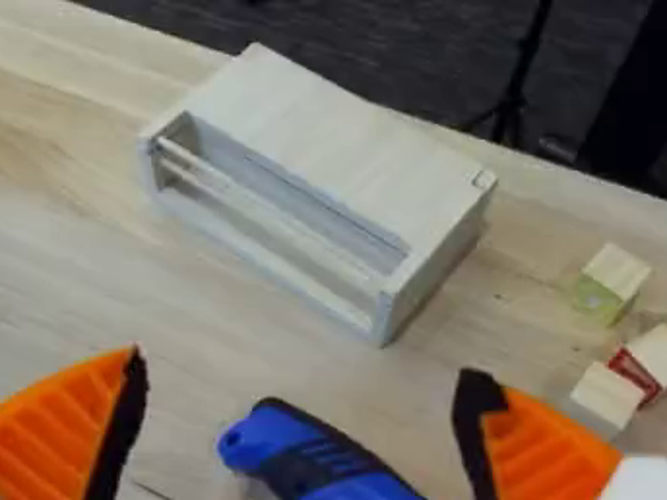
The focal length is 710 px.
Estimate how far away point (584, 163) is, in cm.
151.4
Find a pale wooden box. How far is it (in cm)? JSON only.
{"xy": [285, 165], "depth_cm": 40.6}
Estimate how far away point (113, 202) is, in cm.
46.2
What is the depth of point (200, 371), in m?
0.401
